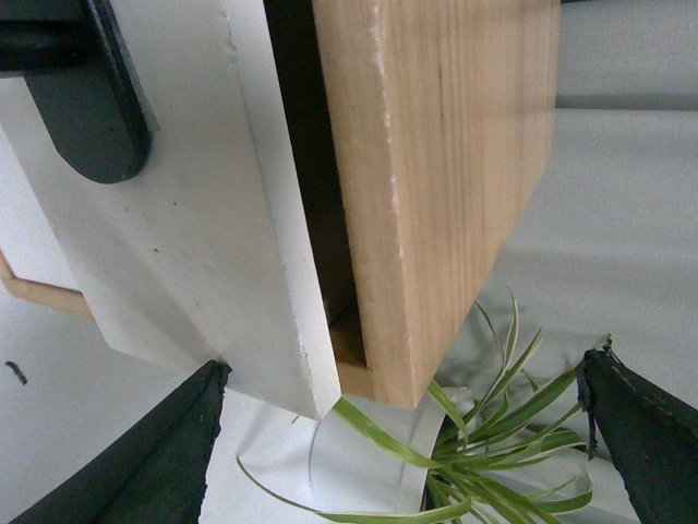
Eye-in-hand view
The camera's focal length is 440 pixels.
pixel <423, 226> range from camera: 93 mm
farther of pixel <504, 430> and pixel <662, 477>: Pixel <504, 430>
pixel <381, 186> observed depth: 78 mm
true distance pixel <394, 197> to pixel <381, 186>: 3 mm
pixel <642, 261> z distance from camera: 349 mm
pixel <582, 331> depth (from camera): 399 mm
